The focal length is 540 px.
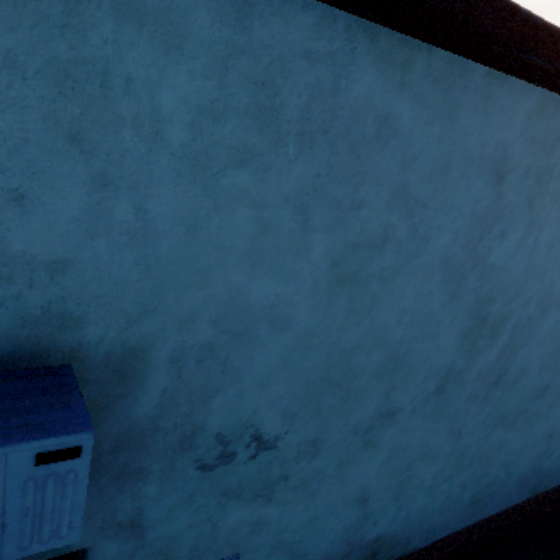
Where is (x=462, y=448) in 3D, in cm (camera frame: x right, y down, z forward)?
(152, 140, 430)

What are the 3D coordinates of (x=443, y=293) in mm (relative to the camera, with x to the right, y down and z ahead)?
(988, 84, 3148)

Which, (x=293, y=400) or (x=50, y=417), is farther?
(x=293, y=400)

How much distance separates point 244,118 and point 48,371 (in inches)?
46.0

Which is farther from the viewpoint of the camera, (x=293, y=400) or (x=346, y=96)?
(x=293, y=400)

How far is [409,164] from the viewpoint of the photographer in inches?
99.7

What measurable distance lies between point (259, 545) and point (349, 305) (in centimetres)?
180

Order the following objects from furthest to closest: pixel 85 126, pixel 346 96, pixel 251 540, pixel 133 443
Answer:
pixel 251 540, pixel 133 443, pixel 346 96, pixel 85 126

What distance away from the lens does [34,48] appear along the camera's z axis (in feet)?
5.56

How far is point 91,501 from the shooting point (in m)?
2.65

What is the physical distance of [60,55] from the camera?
1729 mm

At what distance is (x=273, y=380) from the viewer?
283cm

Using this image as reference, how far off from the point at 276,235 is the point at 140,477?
135 centimetres

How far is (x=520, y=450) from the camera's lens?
16.2 feet

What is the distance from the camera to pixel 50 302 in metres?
2.09

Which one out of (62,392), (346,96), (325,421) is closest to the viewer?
(62,392)

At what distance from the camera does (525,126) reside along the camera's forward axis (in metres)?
2.77

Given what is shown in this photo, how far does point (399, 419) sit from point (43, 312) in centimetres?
238

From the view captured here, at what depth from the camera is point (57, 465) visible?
191 centimetres

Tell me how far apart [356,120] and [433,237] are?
885 millimetres

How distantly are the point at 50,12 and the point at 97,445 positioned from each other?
1.70 meters

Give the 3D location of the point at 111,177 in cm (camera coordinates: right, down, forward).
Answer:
(-55, -34, 197)

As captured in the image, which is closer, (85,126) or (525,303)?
(85,126)
